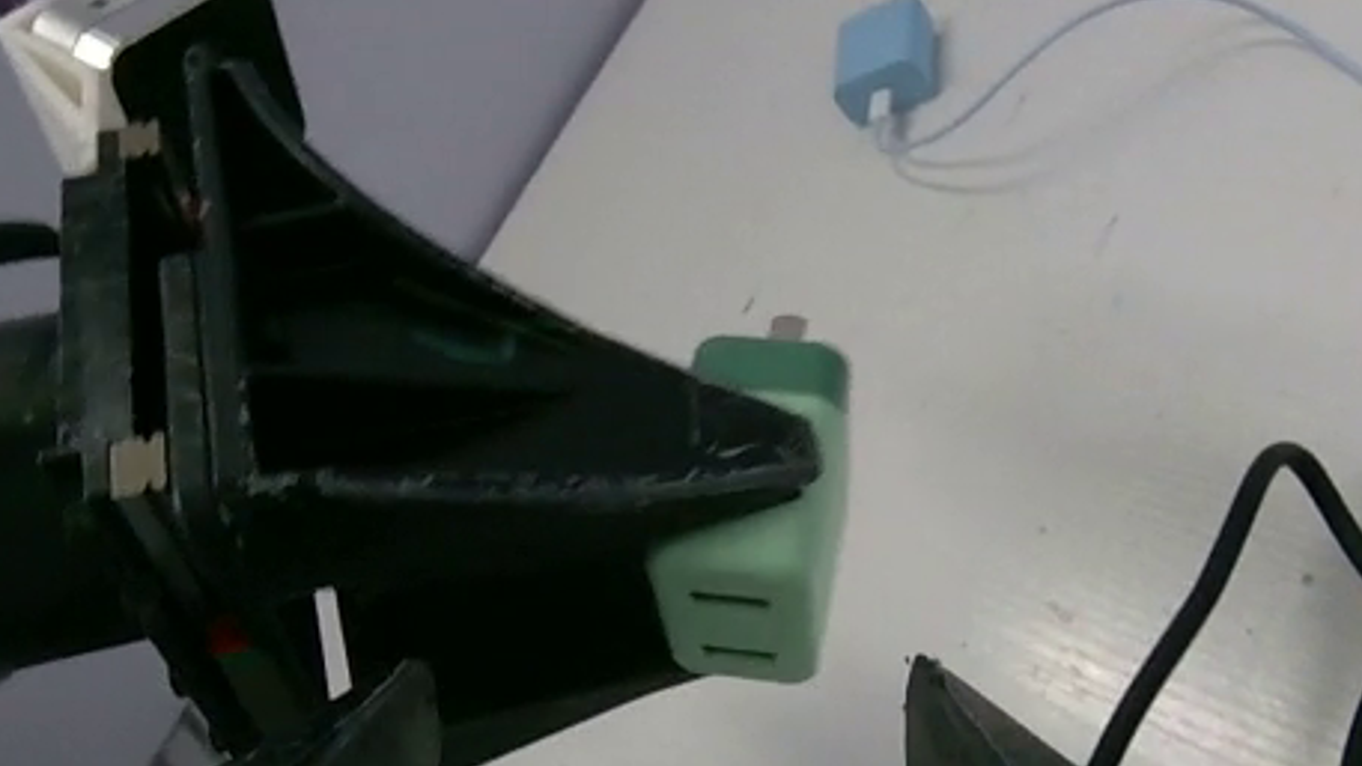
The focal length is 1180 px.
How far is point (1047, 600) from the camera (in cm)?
40.0
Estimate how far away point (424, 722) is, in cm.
14.8
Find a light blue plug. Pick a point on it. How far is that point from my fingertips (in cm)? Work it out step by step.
Where the fingertips would meet: at (664, 697), depth ≈ 14.9 cm
Light blue plug: at (883, 49), depth ≈ 51.8 cm
Ahead = object depth - fingertip depth = 51.8 - 14.9 = 36.9 cm
Right of the fingertips ≈ 8.4 cm
Down from the fingertips ≈ -24.1 cm
Total distance = √(ahead² + right² + down²) = √(36.9² + 8.4² + (-24.1)²) = 44.9 cm
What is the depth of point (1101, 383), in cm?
42.1
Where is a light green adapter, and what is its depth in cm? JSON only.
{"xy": [746, 585], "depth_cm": 17.4}
